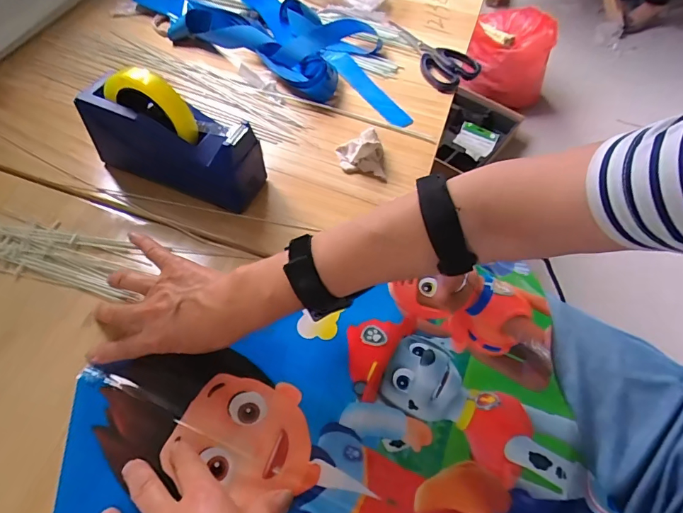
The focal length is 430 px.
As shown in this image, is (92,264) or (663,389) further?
(92,264)

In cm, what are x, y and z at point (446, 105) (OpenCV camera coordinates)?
(16.1, -23.1, 64.3)

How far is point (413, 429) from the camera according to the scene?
39.7 centimetres

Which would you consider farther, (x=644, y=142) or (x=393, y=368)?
(x=393, y=368)

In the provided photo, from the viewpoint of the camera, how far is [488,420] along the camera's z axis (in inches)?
15.91

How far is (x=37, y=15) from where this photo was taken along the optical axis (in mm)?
676

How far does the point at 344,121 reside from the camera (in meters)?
0.614

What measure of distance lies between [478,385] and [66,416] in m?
0.382

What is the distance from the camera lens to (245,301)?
0.342 metres

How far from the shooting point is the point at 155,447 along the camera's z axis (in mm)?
376

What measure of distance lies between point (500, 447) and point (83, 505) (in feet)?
1.171

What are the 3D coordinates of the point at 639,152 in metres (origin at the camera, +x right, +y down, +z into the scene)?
(0.151, -0.053, 0.215)

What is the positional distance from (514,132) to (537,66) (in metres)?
0.204

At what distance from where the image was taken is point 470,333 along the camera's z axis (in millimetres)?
445

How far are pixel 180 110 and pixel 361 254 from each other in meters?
0.280

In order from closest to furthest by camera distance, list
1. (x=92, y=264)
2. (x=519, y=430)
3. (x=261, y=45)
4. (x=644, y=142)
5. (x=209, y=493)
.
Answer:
(x=644, y=142), (x=209, y=493), (x=519, y=430), (x=92, y=264), (x=261, y=45)

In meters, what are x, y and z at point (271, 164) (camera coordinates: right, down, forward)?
(-0.093, -0.122, 0.559)

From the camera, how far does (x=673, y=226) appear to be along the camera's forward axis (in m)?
0.208

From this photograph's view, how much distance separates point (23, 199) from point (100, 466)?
0.338 m

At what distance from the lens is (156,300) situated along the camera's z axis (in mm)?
373

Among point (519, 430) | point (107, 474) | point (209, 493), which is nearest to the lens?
point (209, 493)

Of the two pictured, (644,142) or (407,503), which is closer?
(644,142)

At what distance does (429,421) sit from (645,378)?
0.205m
